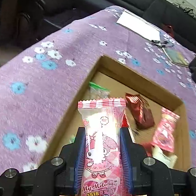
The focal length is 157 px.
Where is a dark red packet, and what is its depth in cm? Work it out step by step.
Pixel: (139, 111)
Opposite edges: (133, 95), (148, 128)
Size in the image = √((148 - 133)² + (128 - 95)²) = 36 px
Physical size ≈ 6.2 cm
Depth = focal length · physical size / size in the image = 157 · 6.2 / 36 = 27.0 cm
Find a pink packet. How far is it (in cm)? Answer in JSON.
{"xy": [164, 132], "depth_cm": 24.9}
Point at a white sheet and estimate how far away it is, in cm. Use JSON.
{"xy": [139, 25], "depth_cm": 58.8}
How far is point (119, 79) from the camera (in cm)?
30.5
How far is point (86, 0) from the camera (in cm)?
129.0
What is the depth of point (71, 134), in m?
0.198
